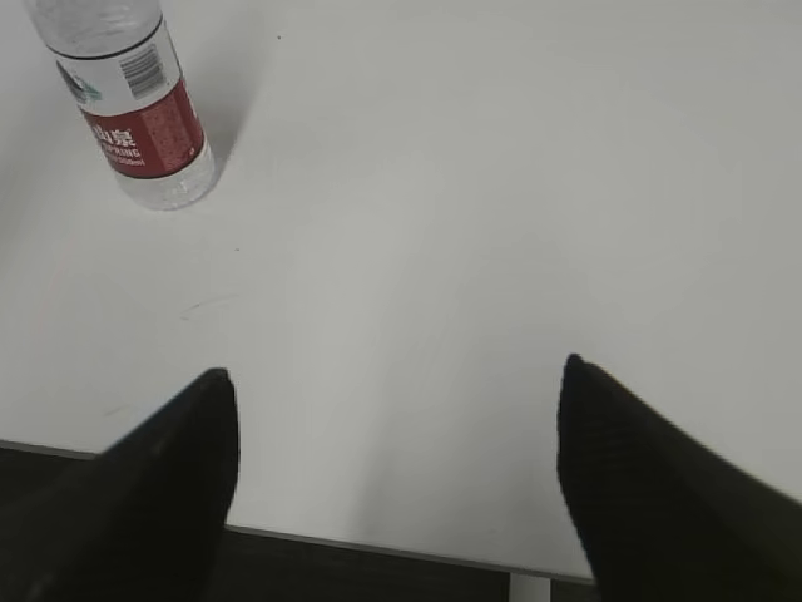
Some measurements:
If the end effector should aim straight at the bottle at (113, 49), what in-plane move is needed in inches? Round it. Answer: 5 inches left and 2 inches up should do it.
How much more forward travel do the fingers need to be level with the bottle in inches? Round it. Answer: Close to 9 inches.
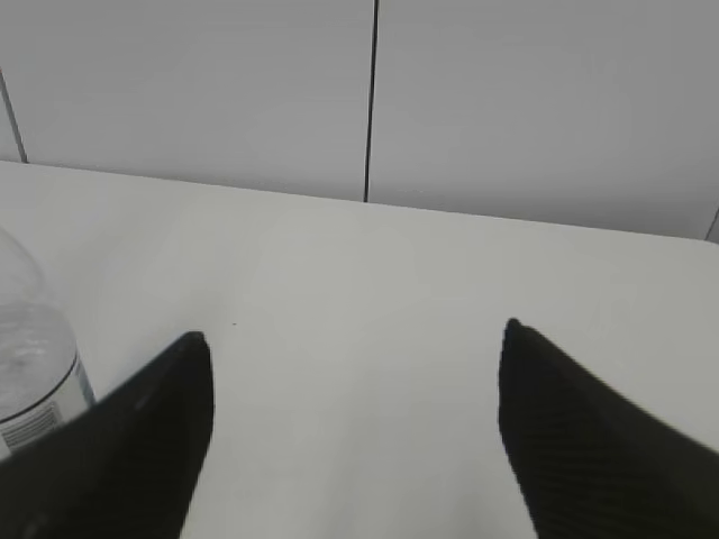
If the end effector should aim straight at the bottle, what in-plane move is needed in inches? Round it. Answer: 5 inches left and 3 inches down should do it.
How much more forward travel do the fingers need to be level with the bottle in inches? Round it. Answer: Close to 4 inches.
